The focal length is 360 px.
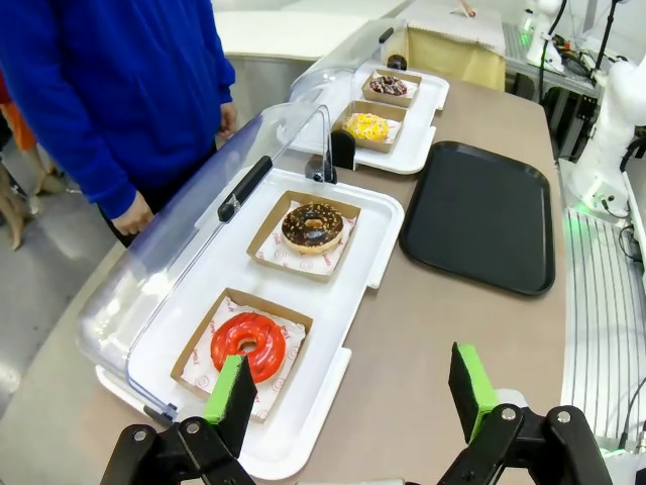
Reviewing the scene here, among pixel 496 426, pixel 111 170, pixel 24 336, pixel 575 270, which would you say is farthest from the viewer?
pixel 24 336

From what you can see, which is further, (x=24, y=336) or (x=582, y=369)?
(x=24, y=336)

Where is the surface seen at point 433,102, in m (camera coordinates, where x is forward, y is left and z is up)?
(0.828, -0.258, 0.397)

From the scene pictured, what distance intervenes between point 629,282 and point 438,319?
0.570 meters

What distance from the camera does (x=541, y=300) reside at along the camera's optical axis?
1.628 feet

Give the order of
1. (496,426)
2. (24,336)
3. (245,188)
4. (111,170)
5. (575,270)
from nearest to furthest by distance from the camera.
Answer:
(496,426), (245,188), (111,170), (575,270), (24,336)

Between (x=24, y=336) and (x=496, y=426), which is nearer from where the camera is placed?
(x=496, y=426)

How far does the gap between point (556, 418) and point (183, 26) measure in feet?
2.282

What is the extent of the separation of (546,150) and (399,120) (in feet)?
1.220

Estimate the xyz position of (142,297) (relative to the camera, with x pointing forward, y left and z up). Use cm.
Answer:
(30.3, 17.1, -3.3)

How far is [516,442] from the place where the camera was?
0.085m

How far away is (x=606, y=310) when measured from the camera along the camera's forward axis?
1.992 ft

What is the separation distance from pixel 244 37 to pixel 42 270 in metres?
1.589

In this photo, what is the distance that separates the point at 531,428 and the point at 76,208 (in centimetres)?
239.4

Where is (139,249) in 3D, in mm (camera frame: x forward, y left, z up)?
(346, 199, 13)

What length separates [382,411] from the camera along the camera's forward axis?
406 millimetres

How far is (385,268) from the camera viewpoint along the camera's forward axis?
508 millimetres

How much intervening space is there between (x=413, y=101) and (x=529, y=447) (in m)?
0.881

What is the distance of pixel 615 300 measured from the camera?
24.32 inches

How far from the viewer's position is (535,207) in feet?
2.035

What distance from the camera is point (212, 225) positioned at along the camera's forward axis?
34.7cm

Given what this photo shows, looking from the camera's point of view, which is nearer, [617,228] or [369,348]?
[369,348]

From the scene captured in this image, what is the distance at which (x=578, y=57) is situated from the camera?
119.1 cm
